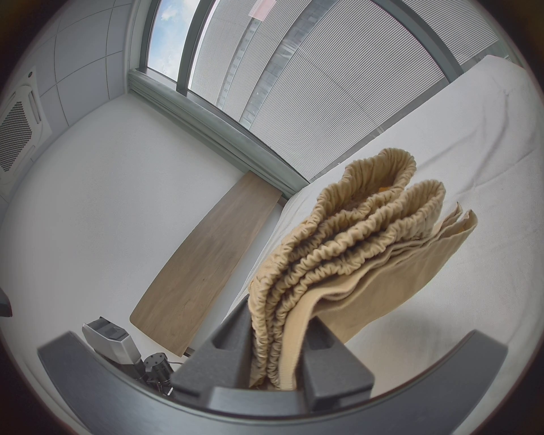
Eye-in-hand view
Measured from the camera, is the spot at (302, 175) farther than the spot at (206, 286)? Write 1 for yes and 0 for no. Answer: 1
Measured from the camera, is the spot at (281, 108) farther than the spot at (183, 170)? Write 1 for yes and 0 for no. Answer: 0
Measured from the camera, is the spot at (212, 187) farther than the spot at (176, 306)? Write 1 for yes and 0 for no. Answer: 1
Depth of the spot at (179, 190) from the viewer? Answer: roughly 1031 mm
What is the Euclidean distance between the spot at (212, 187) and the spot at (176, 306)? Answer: roughly 921 mm
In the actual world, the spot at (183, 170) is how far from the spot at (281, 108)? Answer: roughly 927 mm
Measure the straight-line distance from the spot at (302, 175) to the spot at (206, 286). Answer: roughly 1142 mm
